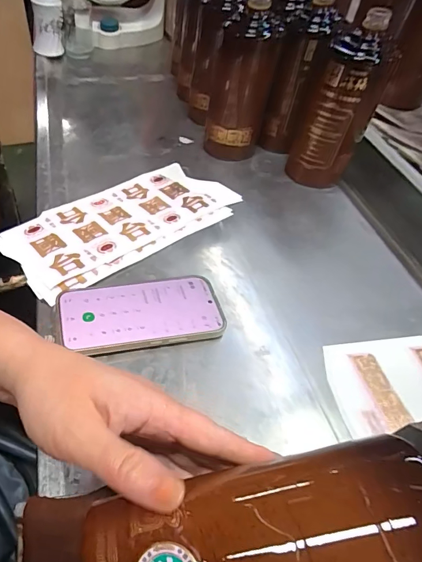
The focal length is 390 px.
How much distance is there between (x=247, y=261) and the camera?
0.461 metres

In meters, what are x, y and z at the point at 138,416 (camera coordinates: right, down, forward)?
(-0.040, 0.072, 0.191)

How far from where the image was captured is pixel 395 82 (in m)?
0.725

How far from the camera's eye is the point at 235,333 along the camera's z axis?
1.261 ft

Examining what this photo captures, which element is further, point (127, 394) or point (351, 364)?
point (351, 364)

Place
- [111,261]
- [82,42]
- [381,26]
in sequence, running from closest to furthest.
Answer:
[111,261] → [381,26] → [82,42]

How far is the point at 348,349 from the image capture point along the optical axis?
0.398 meters

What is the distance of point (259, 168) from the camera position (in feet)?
1.990

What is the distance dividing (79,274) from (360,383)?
0.293 m

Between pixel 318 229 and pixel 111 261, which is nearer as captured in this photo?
pixel 111 261

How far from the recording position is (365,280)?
18.57 inches

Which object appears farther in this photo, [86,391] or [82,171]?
[82,171]

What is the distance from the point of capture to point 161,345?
353 mm

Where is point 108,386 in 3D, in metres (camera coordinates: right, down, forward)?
(-0.057, 0.057, 0.194)

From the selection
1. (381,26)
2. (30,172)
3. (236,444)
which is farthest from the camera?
(30,172)

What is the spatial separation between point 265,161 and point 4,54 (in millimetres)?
1440

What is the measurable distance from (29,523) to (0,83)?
1817mm

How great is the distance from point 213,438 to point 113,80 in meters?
0.728

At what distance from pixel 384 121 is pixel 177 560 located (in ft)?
2.256

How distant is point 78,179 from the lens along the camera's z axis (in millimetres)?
508

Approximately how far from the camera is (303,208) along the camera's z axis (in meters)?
0.554

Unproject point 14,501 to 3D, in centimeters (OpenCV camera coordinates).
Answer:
(-19.1, 21.4, 32.2)

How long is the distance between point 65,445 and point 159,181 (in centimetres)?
42.7
